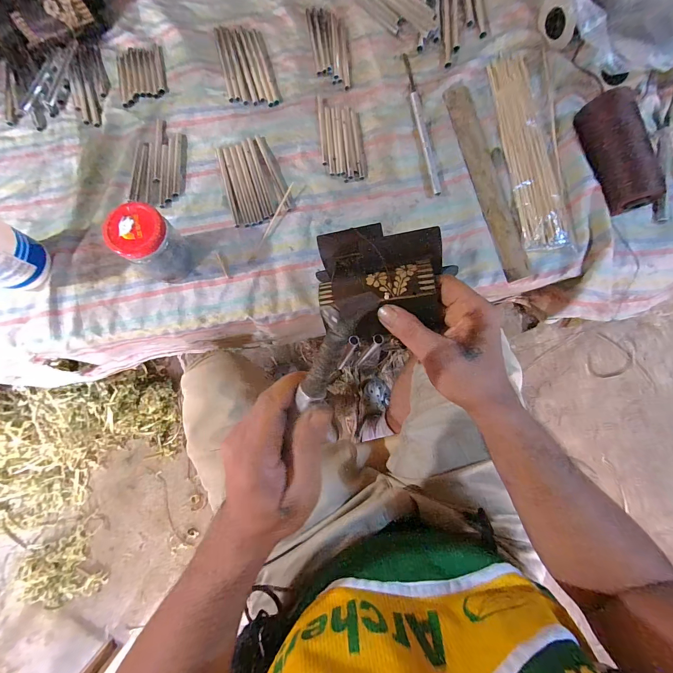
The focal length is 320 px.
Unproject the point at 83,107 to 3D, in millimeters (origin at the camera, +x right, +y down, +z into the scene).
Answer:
(-380, -344, 477)

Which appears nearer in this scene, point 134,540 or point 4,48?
point 4,48

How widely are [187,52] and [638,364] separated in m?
1.166

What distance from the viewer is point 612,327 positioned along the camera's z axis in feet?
2.712

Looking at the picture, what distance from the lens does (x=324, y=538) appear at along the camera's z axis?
40.5 cm

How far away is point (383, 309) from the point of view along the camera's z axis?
0.891 ft

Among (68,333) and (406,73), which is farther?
(406,73)

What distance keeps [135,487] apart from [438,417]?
2.921ft

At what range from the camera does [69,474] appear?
862mm

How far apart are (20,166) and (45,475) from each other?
2.588 feet

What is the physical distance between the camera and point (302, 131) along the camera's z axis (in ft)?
1.549

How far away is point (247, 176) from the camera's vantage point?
0.459 meters

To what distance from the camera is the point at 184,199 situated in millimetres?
458

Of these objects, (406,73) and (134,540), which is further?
(134,540)

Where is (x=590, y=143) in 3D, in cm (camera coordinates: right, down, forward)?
(35.2, -26.8, 44.0)

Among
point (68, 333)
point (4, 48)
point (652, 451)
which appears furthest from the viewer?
point (652, 451)

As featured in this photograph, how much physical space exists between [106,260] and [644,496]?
4.169ft

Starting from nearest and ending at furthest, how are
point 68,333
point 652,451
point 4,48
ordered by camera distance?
point 68,333 → point 4,48 → point 652,451

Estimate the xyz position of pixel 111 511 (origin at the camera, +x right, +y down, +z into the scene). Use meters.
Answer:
(-0.625, 0.486, 0.881)

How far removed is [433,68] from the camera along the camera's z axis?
48.5 cm

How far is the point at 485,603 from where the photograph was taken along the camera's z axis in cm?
26.5

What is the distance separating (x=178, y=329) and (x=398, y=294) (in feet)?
1.029

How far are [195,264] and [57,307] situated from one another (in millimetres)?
191
